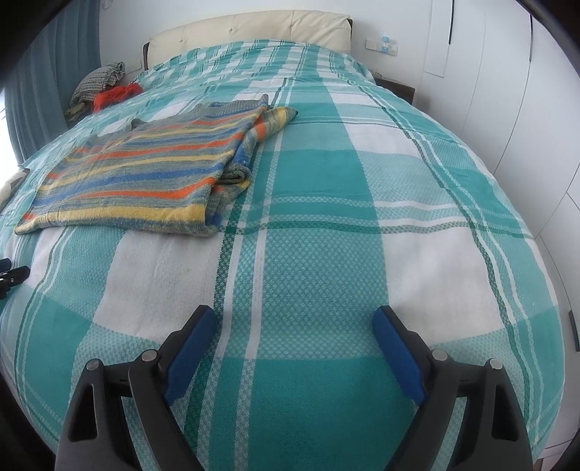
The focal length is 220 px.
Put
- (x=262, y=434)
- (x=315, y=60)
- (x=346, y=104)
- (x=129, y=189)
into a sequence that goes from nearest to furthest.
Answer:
(x=262, y=434) < (x=129, y=189) < (x=346, y=104) < (x=315, y=60)

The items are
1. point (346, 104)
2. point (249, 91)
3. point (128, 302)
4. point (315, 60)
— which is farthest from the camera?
point (315, 60)

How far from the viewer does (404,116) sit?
0.890 feet

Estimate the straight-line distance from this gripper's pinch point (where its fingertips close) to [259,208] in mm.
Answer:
66

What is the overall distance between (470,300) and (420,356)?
63 millimetres

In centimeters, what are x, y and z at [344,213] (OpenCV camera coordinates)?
(3.2, -2.2, 13.5)

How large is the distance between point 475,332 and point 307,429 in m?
0.096

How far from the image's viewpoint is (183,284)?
0.332 feet

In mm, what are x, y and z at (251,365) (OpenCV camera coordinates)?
(-17, 48, 81)

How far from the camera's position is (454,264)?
10.9cm

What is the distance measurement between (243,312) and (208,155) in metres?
0.151

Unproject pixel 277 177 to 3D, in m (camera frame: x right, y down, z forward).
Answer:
(-0.012, -0.054, 0.162)

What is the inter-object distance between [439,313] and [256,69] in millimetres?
1182

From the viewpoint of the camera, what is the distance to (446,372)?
54 millimetres

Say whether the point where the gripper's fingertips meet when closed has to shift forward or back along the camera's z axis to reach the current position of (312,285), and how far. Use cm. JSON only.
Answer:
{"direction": "back", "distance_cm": 2.7}

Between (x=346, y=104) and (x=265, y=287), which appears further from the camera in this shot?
(x=346, y=104)

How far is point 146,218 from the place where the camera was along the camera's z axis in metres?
0.123

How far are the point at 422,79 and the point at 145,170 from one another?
2058 millimetres

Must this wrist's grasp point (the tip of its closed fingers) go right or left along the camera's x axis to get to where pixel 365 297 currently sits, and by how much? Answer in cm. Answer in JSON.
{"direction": "right", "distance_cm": 3.3}

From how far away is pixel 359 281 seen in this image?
10.5 centimetres

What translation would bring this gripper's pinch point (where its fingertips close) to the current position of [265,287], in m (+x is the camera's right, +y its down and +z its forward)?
(-0.014, -0.018, -0.028)

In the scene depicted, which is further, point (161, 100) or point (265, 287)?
point (161, 100)

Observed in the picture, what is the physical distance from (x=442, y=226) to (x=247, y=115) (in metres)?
0.246

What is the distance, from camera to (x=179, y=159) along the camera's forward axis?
0.578ft

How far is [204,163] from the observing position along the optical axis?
0.549 feet

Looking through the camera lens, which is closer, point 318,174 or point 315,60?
point 318,174

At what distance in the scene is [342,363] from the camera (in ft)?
0.265
